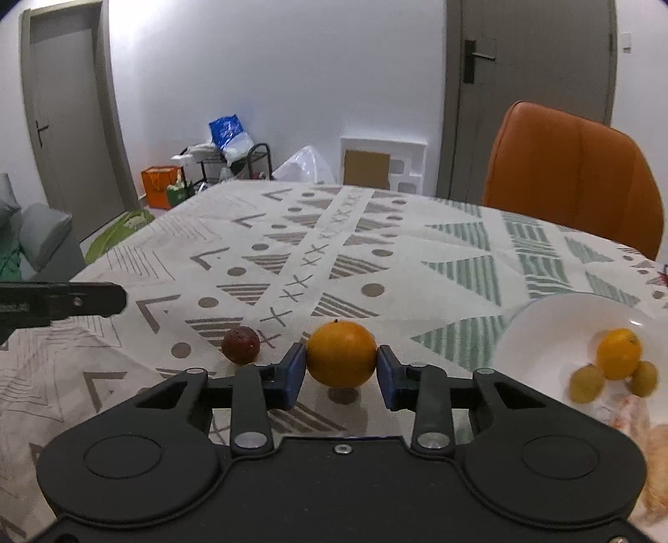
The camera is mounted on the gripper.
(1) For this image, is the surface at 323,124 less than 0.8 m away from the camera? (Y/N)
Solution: N
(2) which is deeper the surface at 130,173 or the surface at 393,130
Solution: the surface at 130,173
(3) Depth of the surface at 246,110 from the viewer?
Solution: 1.64 m
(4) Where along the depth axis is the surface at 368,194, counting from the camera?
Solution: 0.42 m
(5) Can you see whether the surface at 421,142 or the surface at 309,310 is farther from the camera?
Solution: the surface at 421,142
